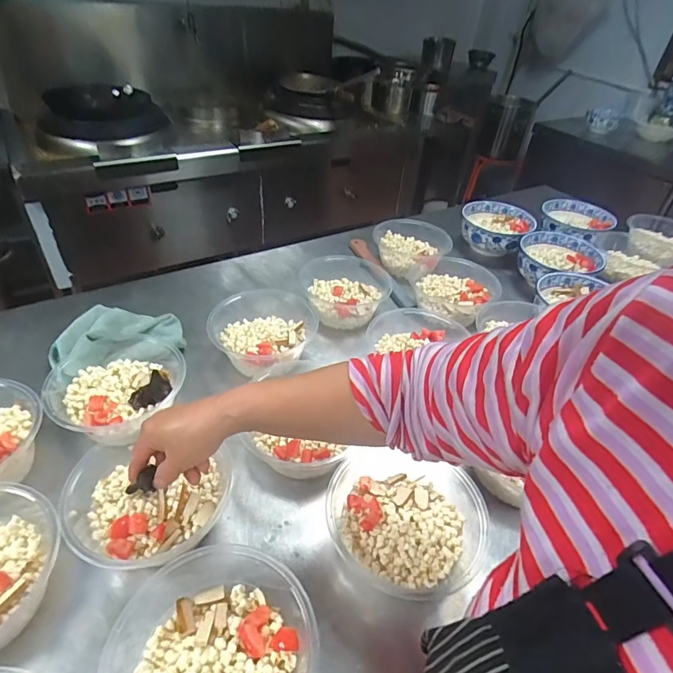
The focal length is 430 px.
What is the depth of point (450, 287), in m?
0.816
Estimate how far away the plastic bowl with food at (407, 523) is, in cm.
48.5
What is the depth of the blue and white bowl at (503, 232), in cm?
105.0
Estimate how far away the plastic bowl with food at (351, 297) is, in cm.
82.8
